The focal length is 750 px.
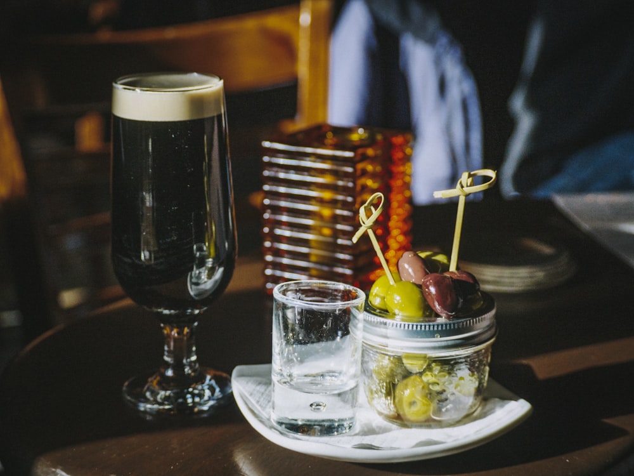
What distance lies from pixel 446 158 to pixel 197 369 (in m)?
1.20

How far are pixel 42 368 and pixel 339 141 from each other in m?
0.34

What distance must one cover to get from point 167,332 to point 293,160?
0.72ft

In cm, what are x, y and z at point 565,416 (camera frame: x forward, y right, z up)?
(53, 18, -13)

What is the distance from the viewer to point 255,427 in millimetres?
494

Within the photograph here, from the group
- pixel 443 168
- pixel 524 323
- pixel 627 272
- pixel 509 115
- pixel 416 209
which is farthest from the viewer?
pixel 509 115

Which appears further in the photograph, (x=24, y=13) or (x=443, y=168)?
(x=24, y=13)

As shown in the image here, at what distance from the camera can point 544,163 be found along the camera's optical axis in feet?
6.48

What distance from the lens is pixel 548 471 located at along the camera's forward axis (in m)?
0.46

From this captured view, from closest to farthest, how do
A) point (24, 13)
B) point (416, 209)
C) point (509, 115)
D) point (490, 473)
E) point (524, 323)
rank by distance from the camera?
1. point (490, 473)
2. point (524, 323)
3. point (416, 209)
4. point (509, 115)
5. point (24, 13)

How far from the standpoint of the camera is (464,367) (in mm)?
498

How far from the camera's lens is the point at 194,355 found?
23.0 inches

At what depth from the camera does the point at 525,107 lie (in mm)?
1968

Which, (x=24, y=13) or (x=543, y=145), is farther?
(x=24, y=13)

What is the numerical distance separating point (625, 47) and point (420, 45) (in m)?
0.64

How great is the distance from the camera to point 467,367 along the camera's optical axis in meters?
0.50

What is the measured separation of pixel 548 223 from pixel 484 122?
819 millimetres

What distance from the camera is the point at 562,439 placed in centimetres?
50

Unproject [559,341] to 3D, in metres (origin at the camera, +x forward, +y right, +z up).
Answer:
(0.66, 0.21, -0.09)

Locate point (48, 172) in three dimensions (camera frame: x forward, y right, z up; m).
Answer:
(1.09, -0.39, 0.10)

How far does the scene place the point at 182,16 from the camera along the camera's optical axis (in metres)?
3.30

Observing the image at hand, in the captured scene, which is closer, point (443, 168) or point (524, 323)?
point (524, 323)

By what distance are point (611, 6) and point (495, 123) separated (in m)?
0.46
